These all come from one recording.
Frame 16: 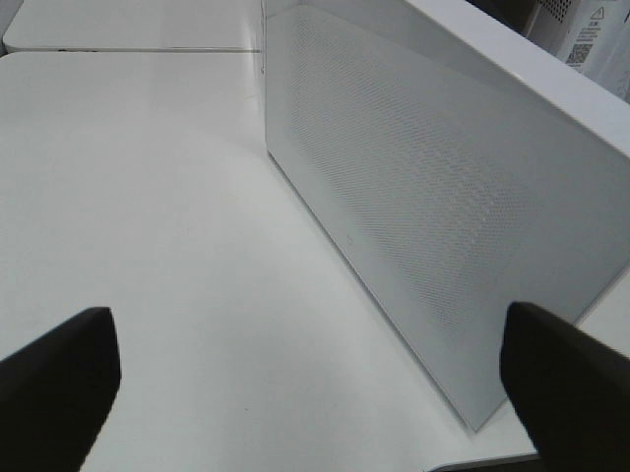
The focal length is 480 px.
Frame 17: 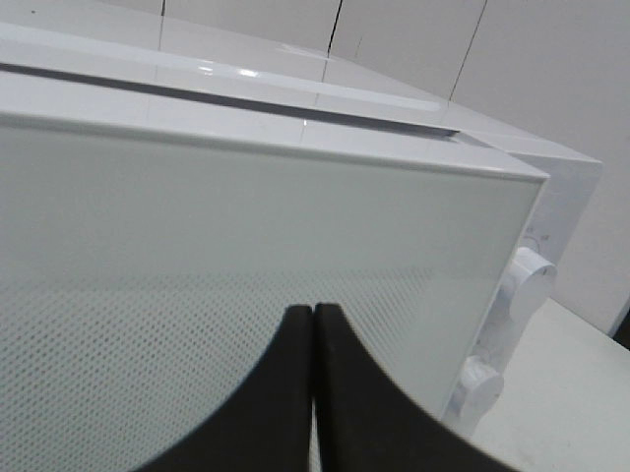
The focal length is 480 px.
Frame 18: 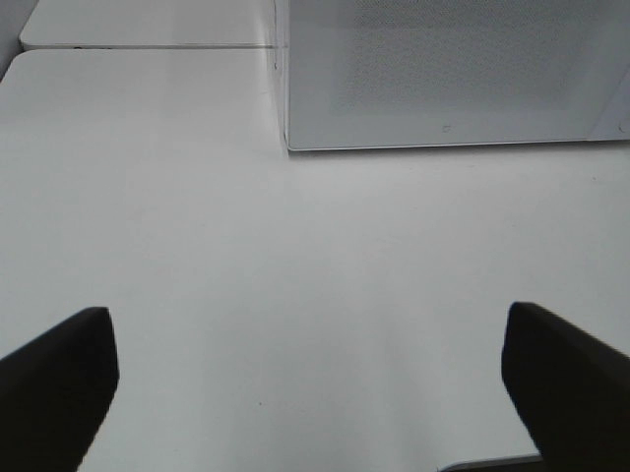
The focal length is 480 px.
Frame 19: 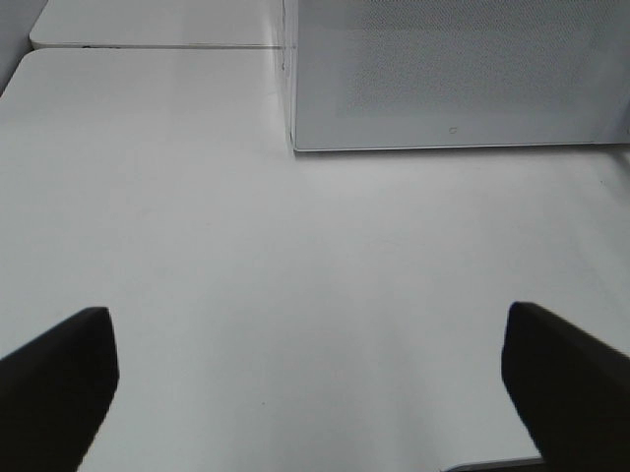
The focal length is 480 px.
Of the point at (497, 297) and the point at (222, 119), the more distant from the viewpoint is the point at (222, 119).
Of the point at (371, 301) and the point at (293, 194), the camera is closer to the point at (371, 301).
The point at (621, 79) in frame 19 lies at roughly 0.487 m from the camera.
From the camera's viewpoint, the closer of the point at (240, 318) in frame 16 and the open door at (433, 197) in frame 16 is the open door at (433, 197) in frame 16.
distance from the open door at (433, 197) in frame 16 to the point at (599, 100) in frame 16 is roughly 0.111 m
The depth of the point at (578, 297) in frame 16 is 0.231 m.
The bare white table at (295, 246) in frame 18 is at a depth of 0.464 m.
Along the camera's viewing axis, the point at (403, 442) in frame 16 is 0.354 m out.
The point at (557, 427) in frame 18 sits 0.101 m from the camera.
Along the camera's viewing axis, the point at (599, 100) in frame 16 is 0.211 m out.
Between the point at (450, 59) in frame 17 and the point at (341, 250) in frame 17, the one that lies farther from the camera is the point at (450, 59) in frame 17.
